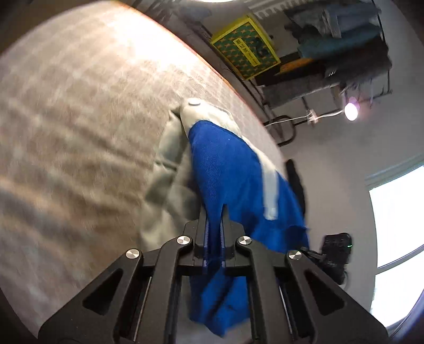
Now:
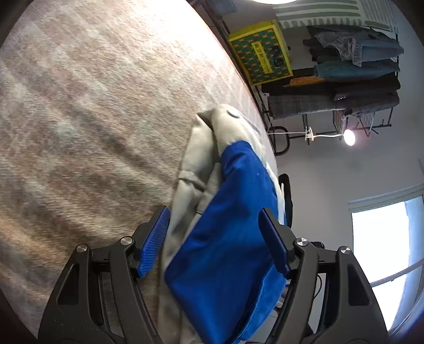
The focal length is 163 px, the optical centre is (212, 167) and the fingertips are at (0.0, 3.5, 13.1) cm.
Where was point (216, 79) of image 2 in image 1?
[187, 83]
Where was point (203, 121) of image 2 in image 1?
[175, 116]
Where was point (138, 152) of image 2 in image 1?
[119, 148]
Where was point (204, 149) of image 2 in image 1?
[173, 137]
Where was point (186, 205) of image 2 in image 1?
[159, 181]
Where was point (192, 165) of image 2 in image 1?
[162, 151]
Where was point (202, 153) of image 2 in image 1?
[171, 140]
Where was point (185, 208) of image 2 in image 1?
[159, 183]
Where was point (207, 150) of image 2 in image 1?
[176, 137]
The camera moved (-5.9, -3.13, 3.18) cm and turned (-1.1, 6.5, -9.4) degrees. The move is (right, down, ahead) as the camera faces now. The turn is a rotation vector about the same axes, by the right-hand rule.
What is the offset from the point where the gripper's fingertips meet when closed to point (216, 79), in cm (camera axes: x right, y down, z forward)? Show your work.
Match in image 1: (187, 83)
Lens distortion: large, but it has little effect on this depth
Without the rotation = (187, 83) rotated by (1.1, -6.5, 9.4) degrees = (182, 73)
Disparity in x = 182 - 216 = -34 px
Pixels from centre = 182 - 212 = -30 px
Depth = (focal length · move right - pixels from centre · move ahead) / disparity = (163 · (-5.9) - (-30) · 3.18) / (-34) = (-961.7 - (-95.4)) / (-34) = -866.3 / (-34) = 25.5 cm
Right of the camera ≈ 0.6 cm
Down from the camera ≈ -15.4 cm
From the fingertips = (right, down, depth) - fingertips = (0.6, -15.4, 25.5) - (0.0, 3.5, 13.1) = (0.6, -18.9, 12.4) cm
If I closed now, would that point be between the fingertips? no
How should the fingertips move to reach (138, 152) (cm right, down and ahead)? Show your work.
Match in image 1: (119, 148)
Lens distortion: too large to triangulate
Depth by eye ≈ 11.1 cm
Right of the camera ≈ -5.5 cm
Down from the camera ≈ -1.1 cm
From the fingertips = (right, down, depth) - fingertips = (-5.5, -1.1, 11.1) - (0.0, 3.5, 13.1) = (-5.5, -4.6, -2.0) cm
If I closed now, would that point be between the fingertips? no
